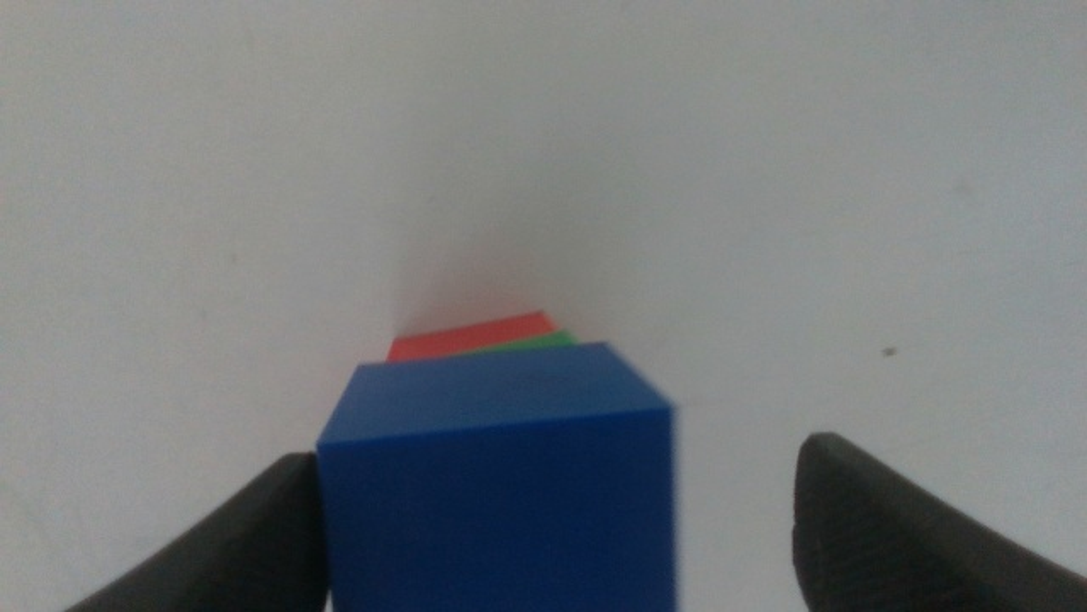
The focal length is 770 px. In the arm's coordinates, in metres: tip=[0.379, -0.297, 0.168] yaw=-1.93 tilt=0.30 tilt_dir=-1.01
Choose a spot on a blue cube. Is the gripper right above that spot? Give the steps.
Blue cube: at (501, 485)
Going straight down, the gripper lands at: (560, 491)
Gap right in the image ≈ -0.009 m
Gap up in the image ≈ 0.002 m
Image right, in the arm's axes = (cos(yaw), sin(yaw)) = (cos(-1.93), sin(-1.93)) = (-0.352, -0.936)
Image up, in the arm's axes = (-sin(yaw), cos(yaw)) = (0.936, -0.352)
Move = gap right × image right + gap up × image up = -0.009 × (-0.352, -0.936) + 0.002 × (0.936, -0.352) = (0.005, 0.008) m
Goal = tip + move = (0.379, -0.297) + (0.005, 0.008) = (0.384, -0.289) m
Length of the move = √(0.005² + 0.008²) = 0.009 m
Lined up (within 0.02 m)? 0.009 < 0.02, so yes
